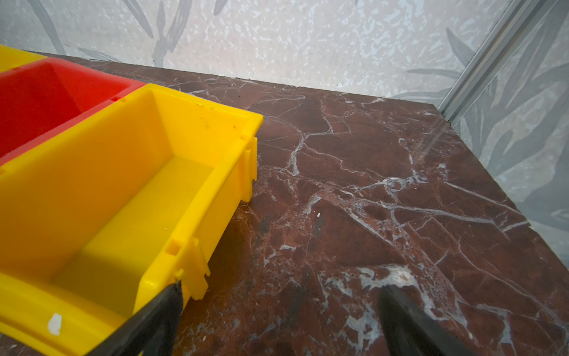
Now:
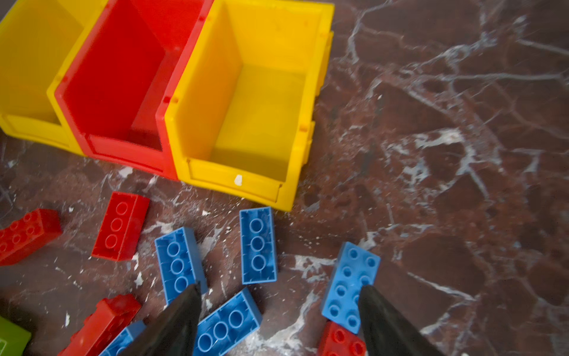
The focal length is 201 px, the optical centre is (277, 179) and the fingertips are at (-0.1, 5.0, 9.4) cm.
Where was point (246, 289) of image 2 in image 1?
out of view
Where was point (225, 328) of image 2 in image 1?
out of view
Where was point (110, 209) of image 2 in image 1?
out of view
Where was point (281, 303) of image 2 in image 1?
out of view
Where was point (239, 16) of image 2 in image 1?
[166, 107]
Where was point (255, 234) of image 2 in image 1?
out of view
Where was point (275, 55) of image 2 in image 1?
[206, 152]
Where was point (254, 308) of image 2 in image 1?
out of view
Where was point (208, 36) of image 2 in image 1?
[108, 115]
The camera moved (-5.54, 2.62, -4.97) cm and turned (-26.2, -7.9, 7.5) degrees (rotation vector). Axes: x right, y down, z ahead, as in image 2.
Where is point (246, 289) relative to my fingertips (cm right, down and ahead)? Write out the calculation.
In image 1: out of view, so can't triangulate
Estimated depth ≈ 19.3 cm
Right of the camera ≈ -2.9 cm
Down from the camera ≈ 9.9 cm
Offset = (right, down, depth) - fingertips = (-2.9, 9.9, 19.3) - (-0.1, 5.0, 9.4) = (-2.8, 4.9, 9.9) cm
Would the fingertips close on that exact spot? no
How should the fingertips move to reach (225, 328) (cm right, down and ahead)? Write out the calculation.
In image 1: out of view, so can't triangulate
Estimated depth ≈ 18.2 cm
Right of the camera ≈ -4.6 cm
Down from the camera ≈ 12.7 cm
Offset = (right, down, depth) - fingertips = (-4.6, 12.7, 18.2) - (-0.1, 5.0, 9.4) = (-4.5, 7.7, 8.8) cm
Would the fingertips close on that exact spot? no
